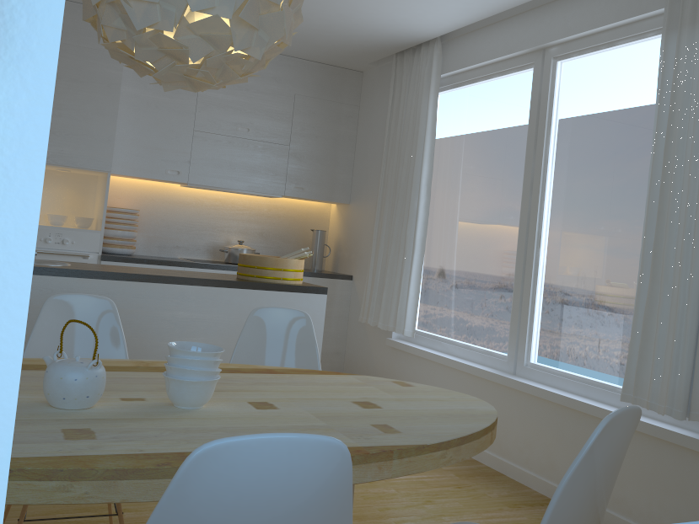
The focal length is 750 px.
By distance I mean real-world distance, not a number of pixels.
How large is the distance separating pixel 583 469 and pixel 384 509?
2.10 meters

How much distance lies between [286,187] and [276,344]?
3.09 meters

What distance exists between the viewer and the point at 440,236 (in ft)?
17.2

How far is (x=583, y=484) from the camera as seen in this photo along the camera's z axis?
158 cm

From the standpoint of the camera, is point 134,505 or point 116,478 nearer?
point 116,478

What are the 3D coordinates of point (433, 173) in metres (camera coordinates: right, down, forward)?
(0.61, -0.65, 5.38)

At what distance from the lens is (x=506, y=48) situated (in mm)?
4540

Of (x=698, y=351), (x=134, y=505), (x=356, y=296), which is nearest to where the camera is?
(x=698, y=351)

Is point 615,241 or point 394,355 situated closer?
point 615,241

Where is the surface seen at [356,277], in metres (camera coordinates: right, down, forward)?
(0.06, 0.13, 6.17)

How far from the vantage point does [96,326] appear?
2960 mm

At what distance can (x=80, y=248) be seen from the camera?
5314mm

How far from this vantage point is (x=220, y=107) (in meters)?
5.86

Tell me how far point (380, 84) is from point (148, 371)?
13.6ft

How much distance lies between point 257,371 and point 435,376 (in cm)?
255

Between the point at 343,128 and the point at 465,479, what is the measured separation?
10.8 ft

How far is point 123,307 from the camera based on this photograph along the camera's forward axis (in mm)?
3694

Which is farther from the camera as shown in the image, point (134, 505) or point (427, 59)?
point (427, 59)

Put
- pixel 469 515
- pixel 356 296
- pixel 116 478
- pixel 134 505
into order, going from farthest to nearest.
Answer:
1. pixel 356 296
2. pixel 469 515
3. pixel 134 505
4. pixel 116 478

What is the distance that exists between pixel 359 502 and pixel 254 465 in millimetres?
2591

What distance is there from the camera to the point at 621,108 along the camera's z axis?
378cm

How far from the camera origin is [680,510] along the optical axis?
3.21 metres

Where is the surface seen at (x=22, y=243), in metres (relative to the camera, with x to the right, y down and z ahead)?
(-0.15, -0.01, 0.35)
